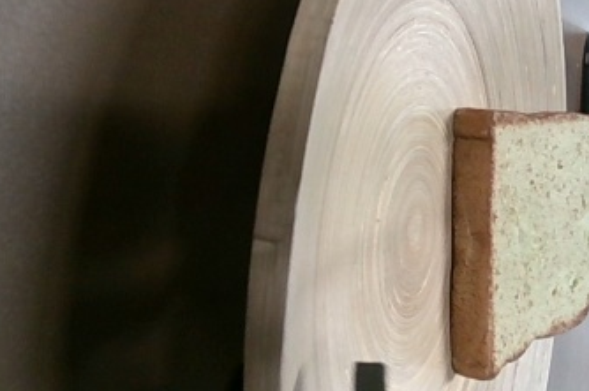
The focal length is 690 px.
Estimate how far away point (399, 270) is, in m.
0.239
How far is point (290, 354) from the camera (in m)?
0.116
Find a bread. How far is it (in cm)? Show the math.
Location: (533, 173)
Endpoints: (533, 339), (536, 116)
Span in the image = sqrt((536 - 533)^2 + (339 - 116)^2) = 223 px
True span: about 10.6 cm
Depth = focal length * true span / span in the image = 690 * 10.6 / 223 = 32.8 cm
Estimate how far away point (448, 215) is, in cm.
28.5
